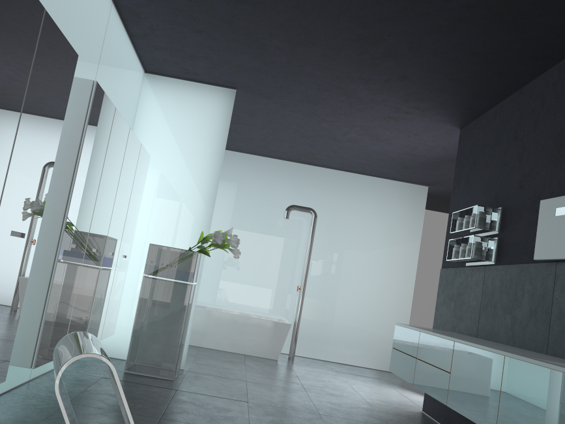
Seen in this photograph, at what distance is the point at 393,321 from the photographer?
11472 millimetres

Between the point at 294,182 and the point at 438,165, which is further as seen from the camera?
the point at 294,182

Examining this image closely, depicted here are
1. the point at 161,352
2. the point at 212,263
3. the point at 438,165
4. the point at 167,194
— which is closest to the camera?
the point at 161,352

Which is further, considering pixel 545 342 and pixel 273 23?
pixel 273 23

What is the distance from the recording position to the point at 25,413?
14.1 ft

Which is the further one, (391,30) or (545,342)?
(391,30)

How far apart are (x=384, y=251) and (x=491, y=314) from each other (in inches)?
222

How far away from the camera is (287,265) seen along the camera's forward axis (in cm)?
1144

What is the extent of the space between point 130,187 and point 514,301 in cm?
410

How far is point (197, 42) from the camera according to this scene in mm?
6497

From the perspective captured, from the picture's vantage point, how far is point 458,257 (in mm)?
6769

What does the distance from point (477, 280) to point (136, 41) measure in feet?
15.7

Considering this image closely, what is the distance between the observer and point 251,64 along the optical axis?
6.87m

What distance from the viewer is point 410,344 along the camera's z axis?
6.06 meters

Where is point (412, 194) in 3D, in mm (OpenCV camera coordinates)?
(2642, -364, 11804)

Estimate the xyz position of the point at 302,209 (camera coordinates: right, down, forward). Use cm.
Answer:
(38, -4, 1083)

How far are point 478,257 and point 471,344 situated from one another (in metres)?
1.78

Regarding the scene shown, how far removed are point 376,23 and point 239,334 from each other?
631 cm

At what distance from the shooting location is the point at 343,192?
38.4 feet

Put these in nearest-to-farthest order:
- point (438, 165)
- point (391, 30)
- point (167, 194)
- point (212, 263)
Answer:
point (391, 30) < point (167, 194) < point (438, 165) < point (212, 263)

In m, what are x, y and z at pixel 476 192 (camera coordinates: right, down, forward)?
(2.33, -0.23, 7.01)

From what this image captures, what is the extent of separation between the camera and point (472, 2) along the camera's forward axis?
475 centimetres

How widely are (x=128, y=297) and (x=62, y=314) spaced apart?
2809 mm
